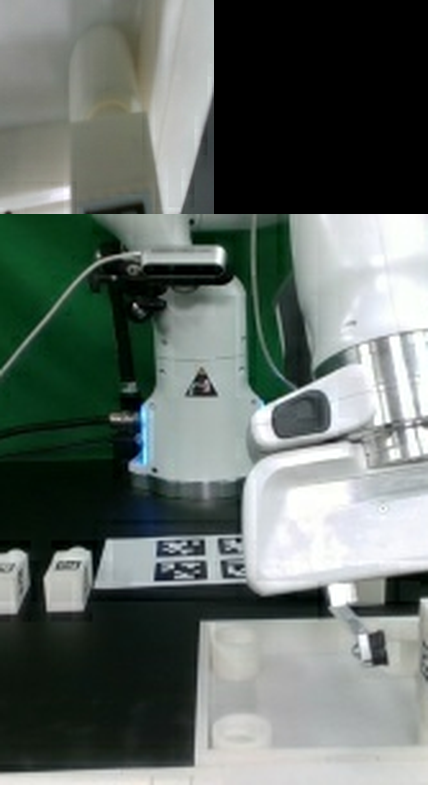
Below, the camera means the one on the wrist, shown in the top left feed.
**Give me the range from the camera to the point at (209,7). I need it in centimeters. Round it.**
10 cm

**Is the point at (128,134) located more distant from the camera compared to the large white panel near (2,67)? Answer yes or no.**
no

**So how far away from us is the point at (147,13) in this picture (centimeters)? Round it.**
11 cm

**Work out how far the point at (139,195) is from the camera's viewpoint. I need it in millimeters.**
87 mm

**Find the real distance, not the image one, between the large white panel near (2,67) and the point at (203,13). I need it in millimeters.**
92 mm

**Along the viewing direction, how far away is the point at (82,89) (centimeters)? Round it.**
11 cm

